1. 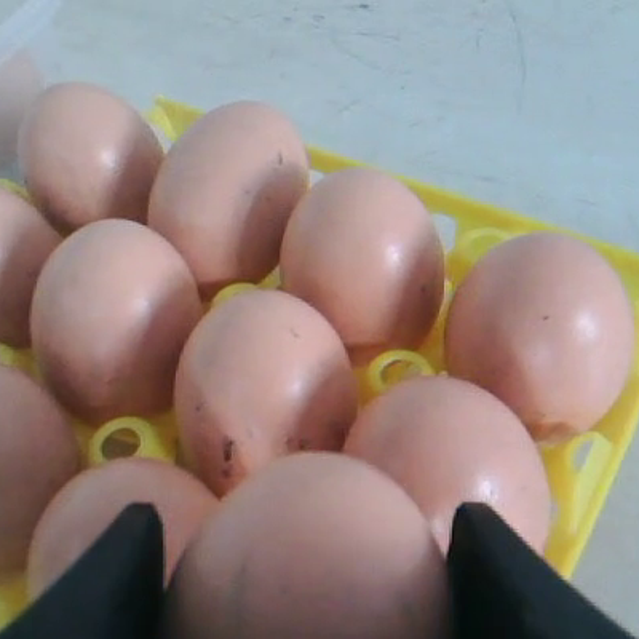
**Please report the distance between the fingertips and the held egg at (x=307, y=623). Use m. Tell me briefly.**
My estimate: 0.029 metres.

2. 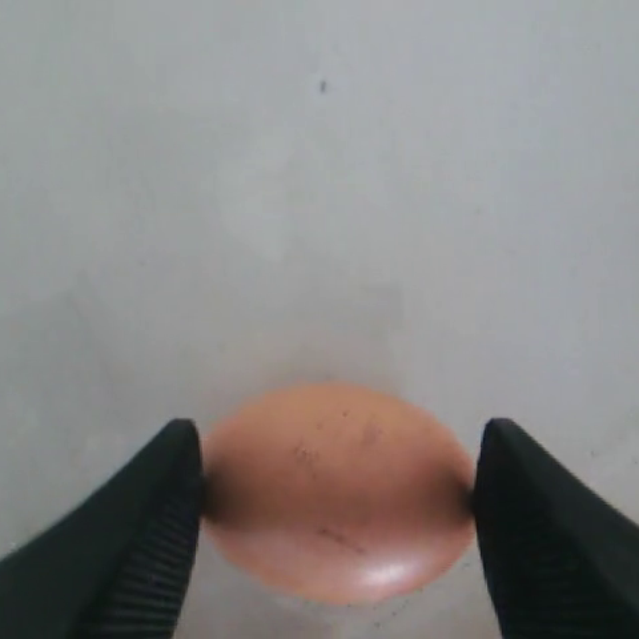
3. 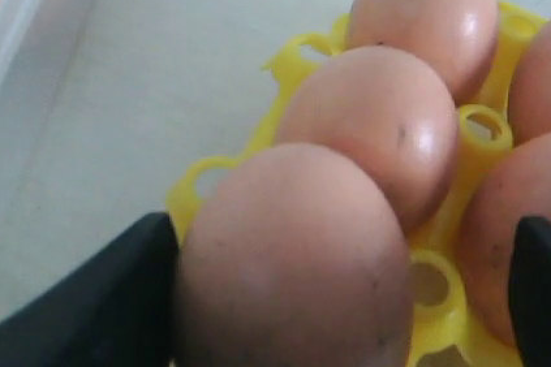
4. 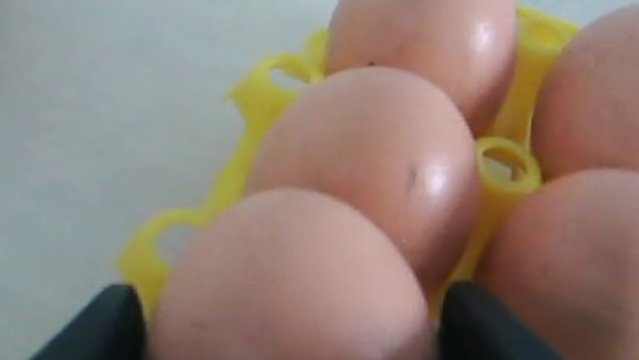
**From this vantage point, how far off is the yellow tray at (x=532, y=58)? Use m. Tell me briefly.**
Close to 0.160 metres.

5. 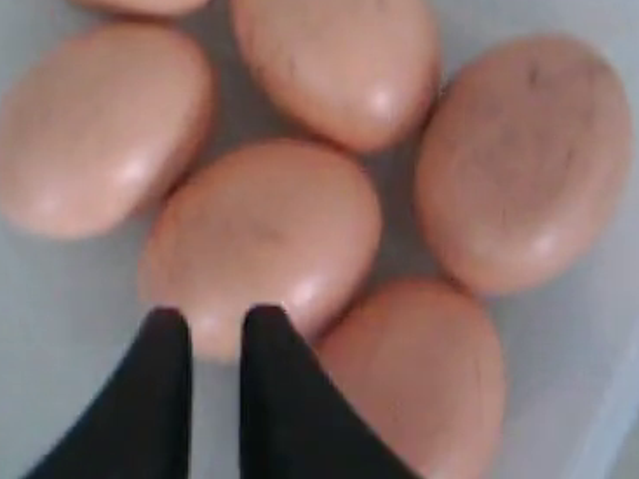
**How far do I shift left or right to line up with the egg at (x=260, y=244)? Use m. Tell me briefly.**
Maybe 0.010 metres right.

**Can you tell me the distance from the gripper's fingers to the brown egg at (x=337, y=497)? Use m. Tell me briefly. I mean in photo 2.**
Roughly 0.011 metres.

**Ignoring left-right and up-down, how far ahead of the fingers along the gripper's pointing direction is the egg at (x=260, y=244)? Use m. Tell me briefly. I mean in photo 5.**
The egg at (x=260, y=244): 0.055 metres.

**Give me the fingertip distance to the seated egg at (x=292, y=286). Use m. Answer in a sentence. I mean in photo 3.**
Distance is 0.030 metres.

